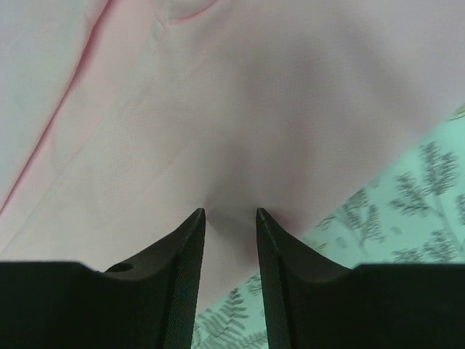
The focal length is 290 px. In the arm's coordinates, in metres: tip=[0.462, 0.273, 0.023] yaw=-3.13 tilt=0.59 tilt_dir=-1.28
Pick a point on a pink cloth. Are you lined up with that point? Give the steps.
Pink cloth: at (227, 107)
Spot straight below the gripper: (232, 210)
Offset right in the picture ~ -0.001 m
Offset up in the picture ~ 0.054 m
Picture right, in the arm's axes = (cos(yaw), sin(yaw)) = (cos(-3.13), sin(-3.13)) = (-1.000, -0.012)
Picture up, in the arm's axes = (-sin(yaw), cos(yaw)) = (0.012, -1.000)
Move = offset right * picture right + offset up * picture up = -0.001 * (-1.000, -0.012) + 0.054 * (0.012, -1.000) = (0.002, -0.054) m
Goal = tip + move = (0.462, 0.273) + (0.002, -0.054) = (0.464, 0.219) m
Length of the move = sqrt(0.002**2 + (-0.054)**2) = 0.054 m
Lined up (within 0.02 m)? 0.054 >= 0.02, so no
